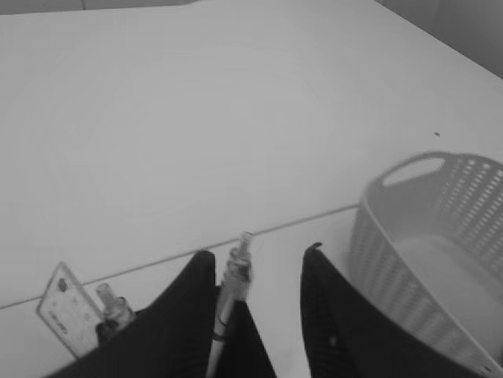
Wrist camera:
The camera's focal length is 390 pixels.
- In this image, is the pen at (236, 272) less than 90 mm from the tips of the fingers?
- yes
